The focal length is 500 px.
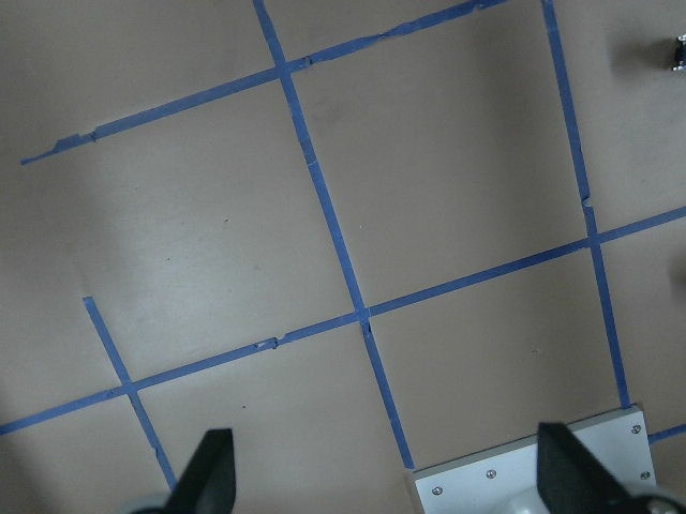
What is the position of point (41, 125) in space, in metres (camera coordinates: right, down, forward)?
(-0.270, -0.112, 0.432)

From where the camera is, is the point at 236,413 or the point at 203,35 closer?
the point at 203,35

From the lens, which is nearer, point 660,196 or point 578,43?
point 578,43

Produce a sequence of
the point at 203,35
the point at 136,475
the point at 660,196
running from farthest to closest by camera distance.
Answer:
the point at 136,475 → the point at 660,196 → the point at 203,35

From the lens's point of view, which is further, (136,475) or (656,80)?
(136,475)

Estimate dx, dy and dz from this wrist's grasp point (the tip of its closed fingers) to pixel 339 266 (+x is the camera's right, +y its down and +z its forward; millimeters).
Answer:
(-20, -48, 313)

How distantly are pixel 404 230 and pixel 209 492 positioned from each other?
14.46 inches

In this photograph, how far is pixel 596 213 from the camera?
1.548ft

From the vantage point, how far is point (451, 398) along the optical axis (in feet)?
1.68

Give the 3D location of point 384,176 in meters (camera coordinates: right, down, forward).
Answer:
(0.032, -0.071, 0.455)

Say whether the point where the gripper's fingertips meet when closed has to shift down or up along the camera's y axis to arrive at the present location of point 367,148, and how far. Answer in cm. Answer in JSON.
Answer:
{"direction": "up", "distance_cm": 15.6}

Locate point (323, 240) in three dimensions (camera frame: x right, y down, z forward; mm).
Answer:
(-25, -13, 467)

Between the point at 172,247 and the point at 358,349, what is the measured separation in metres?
0.20

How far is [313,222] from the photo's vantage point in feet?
1.52

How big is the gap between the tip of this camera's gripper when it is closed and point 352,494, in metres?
0.42

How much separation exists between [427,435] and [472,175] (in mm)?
273

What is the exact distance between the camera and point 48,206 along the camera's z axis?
44.8 cm

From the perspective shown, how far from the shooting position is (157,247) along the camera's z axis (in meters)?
0.46

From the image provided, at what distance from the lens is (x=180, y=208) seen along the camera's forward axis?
0.45m

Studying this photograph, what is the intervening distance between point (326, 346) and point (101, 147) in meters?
0.28

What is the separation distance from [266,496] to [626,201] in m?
0.47

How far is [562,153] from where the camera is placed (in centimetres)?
45.7

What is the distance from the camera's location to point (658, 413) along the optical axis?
20.73 inches

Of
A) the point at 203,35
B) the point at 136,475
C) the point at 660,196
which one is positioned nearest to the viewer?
the point at 203,35

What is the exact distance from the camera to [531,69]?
17.27 inches

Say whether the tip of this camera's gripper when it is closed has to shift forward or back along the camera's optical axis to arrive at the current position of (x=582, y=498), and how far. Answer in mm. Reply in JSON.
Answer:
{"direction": "back", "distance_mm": 42}

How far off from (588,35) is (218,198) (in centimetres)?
36.0
